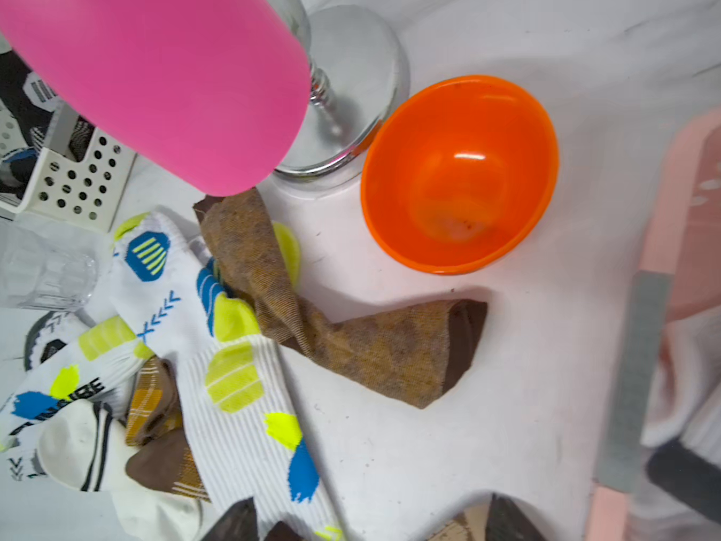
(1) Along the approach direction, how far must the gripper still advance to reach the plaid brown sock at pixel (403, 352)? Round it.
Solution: ~14 cm
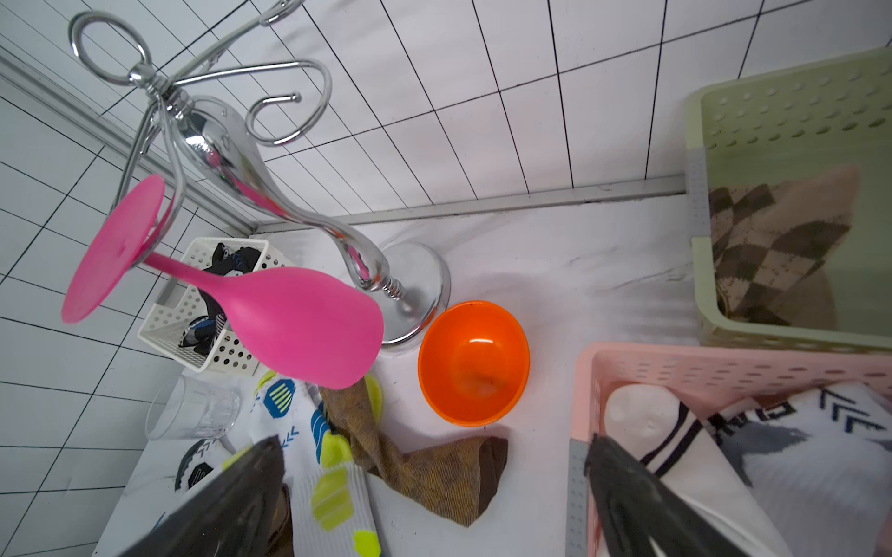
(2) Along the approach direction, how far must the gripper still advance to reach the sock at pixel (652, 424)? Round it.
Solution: ~11 cm
